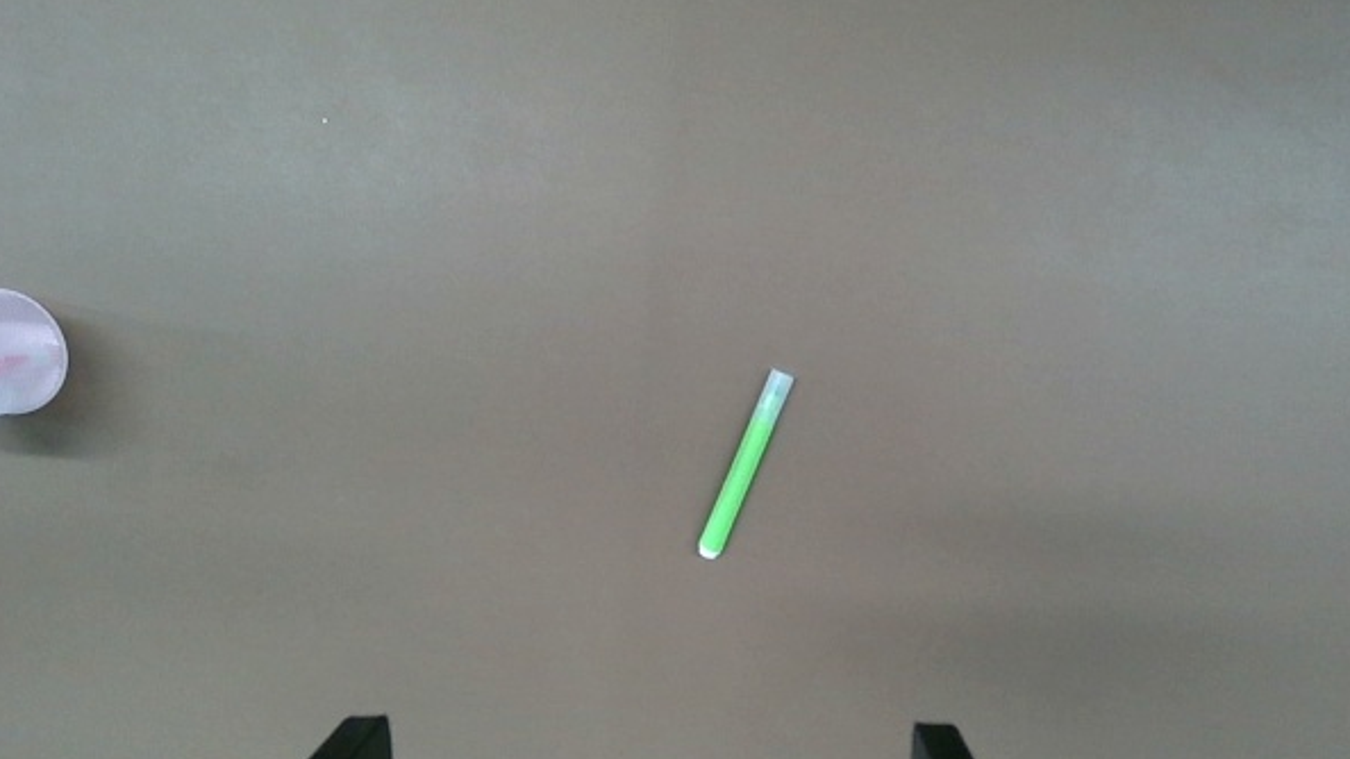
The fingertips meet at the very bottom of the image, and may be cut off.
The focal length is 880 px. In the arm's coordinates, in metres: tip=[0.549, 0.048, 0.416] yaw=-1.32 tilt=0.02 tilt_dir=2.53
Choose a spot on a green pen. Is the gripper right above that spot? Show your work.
Green pen: pixel (776, 389)
Where the gripper would land: (708, 428)
Gap right in the picture ≈ 0.045 m
Gap up in the picture ≈ 0.026 m
Picture right, in the arm's axes = (cos(yaw), sin(yaw)) = (cos(-1.32), sin(-1.32)) = (0.248, -0.969)
Picture up, in the arm's axes = (-sin(yaw), cos(yaw)) = (0.969, 0.248)
Move = gap right * picture right + gap up * picture up = 0.045 * (0.248, -0.969) + 0.026 * (0.969, 0.248) = (0.036, -0.037) m
Target = tip + move = (0.549, 0.048) + (0.036, -0.037) = (0.585, 0.011) m
Length of the move = sqrt(0.036^2 + (-0.037)^2) = 0.052 m
Lined up (within 0.02 m)? 0.052 >= 0.02, so no
